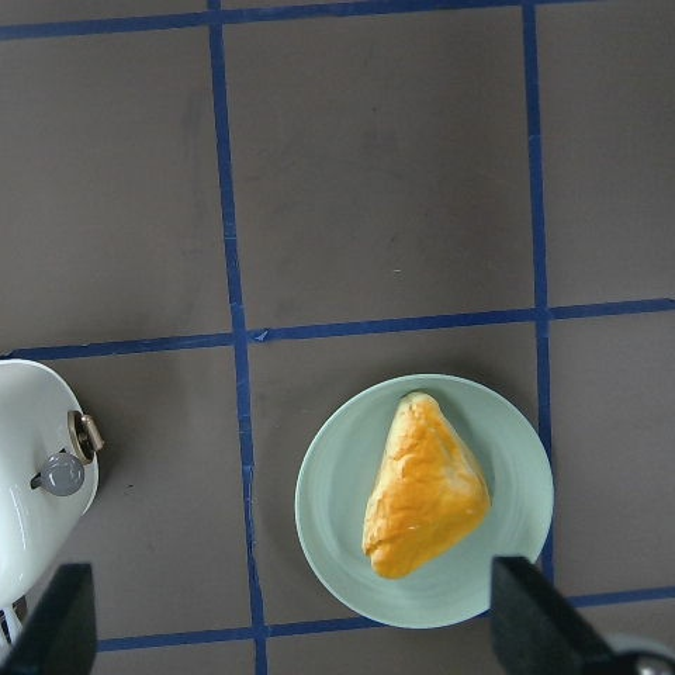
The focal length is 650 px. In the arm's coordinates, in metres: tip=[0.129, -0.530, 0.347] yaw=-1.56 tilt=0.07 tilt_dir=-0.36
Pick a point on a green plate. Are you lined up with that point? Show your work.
Green plate: pixel (336, 522)
Going straight down, the gripper lands at: (245, 398)
Gap right in the picture ≈ 0.071 m
Gap up in the picture ≈ -0.101 m
Picture right, in the arm's axes = (cos(yaw), sin(yaw)) = (cos(-1.56), sin(-1.56)) = (0.011, -1.000)
Picture up, in the arm's axes = (-sin(yaw), cos(yaw)) = (1.000, 0.011)
Move = gap right × picture right + gap up × picture up = 0.071 × (0.011, -1.000) + (-0.101) × (1.000, 0.011) = (-0.100, -0.072) m
Goal = tip + move = (0.129, -0.530) + (-0.100, -0.072) = (0.029, -0.602) m
Distance to move = √((-0.100)² + (-0.072)²) = 0.123 m
Lined up (within 0.02 m)? 0.123 ≥ 0.02, so no
